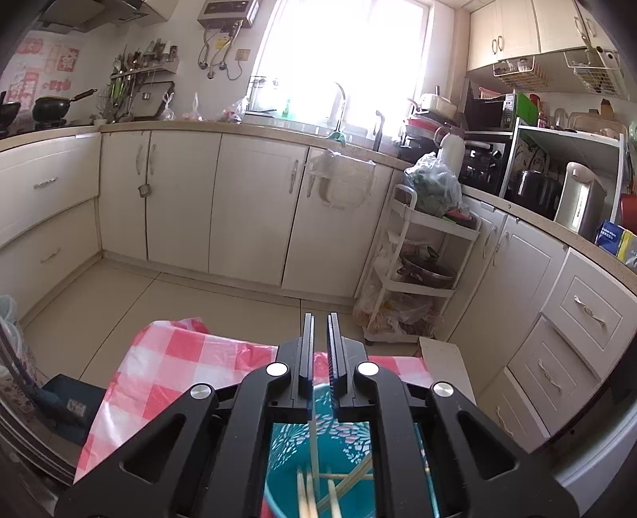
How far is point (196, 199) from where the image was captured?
97.8cm

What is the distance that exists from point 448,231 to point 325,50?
1400 mm

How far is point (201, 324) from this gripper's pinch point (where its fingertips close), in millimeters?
503

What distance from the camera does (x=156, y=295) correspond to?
38.98 inches

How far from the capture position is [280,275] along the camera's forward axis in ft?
3.834

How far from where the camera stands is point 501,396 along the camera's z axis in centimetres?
56.4

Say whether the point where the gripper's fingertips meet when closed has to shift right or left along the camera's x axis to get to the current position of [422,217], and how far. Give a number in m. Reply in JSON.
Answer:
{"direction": "right", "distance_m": 0.370}

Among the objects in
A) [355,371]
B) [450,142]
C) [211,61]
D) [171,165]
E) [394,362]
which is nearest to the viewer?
[355,371]

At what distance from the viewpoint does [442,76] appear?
1.198 meters

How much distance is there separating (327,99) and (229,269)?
1.202 m

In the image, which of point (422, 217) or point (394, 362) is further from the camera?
point (422, 217)

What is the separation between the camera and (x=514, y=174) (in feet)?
2.764

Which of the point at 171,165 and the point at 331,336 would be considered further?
the point at 171,165

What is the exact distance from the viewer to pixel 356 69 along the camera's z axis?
1255 millimetres

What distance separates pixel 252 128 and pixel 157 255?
2.594 feet

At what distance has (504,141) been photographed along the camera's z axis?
86.4cm

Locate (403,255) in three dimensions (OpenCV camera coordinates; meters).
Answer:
(0.368, -0.016, 0.995)

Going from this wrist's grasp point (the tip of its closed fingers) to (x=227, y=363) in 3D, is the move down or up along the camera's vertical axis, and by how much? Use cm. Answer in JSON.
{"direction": "down", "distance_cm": 12.2}

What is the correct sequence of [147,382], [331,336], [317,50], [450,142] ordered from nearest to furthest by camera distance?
1. [331,336]
2. [147,382]
3. [450,142]
4. [317,50]

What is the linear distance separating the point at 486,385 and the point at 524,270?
1.430 feet

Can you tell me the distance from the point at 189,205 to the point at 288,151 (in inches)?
19.95

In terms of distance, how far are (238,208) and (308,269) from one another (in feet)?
1.405

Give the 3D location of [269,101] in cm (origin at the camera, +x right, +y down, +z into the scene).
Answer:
(-30.2, -100.6, 131.9)

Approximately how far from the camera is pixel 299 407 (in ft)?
0.217

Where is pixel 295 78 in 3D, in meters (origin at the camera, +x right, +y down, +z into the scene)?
(-0.140, -1.165, 1.266)

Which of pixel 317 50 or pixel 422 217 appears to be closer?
pixel 422 217

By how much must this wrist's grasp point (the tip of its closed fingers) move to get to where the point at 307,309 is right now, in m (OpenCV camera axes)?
(-0.045, 0.216, 1.086)
